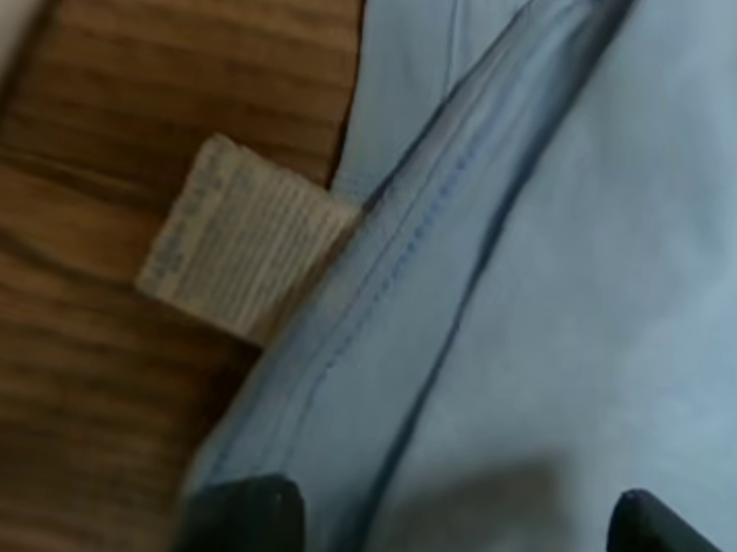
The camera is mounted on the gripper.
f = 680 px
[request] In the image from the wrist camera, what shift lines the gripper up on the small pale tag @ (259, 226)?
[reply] 31 millimetres to the left and 33 millimetres up in the tool frame.
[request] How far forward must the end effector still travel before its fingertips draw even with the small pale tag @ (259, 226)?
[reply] The small pale tag @ (259, 226): 29 millimetres.
